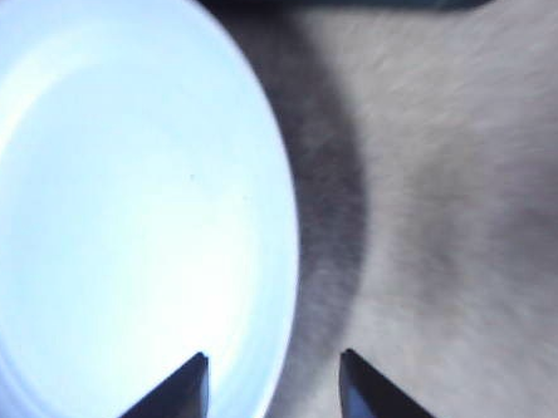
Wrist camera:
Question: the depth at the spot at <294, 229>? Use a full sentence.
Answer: The distance between the camera and the spot at <294, 229> comes out to 17 cm.

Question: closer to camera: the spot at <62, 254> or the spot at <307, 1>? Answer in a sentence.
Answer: Between the spot at <62, 254> and the spot at <307, 1>, the one more in the foreground is the spot at <307, 1>.

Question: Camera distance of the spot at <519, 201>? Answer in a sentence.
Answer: The camera sees the spot at <519, 201> at a depth of 15 cm.

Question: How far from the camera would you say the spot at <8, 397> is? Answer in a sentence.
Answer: Along the camera's viewing axis, the spot at <8, 397> is 23 cm out.

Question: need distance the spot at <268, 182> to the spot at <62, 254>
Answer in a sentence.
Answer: A straight line from the spot at <268, 182> to the spot at <62, 254> would be 10 cm long.

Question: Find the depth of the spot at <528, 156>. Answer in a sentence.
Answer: The z-distance from the camera to the spot at <528, 156> is 15 cm.

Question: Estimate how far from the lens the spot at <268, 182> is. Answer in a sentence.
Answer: From the look of it, the spot at <268, 182> is 18 cm from the camera.

